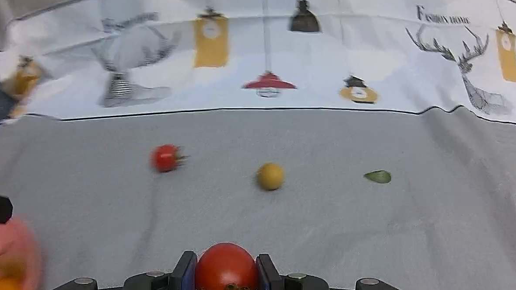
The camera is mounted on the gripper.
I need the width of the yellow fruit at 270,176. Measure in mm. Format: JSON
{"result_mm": 29}
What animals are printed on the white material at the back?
Deer with antlers
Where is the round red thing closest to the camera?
It is between the black fingers of the gripper.
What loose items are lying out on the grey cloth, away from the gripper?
A small red tomato, a small round yellow item and a small green leaf-shaped piece are lying on it.
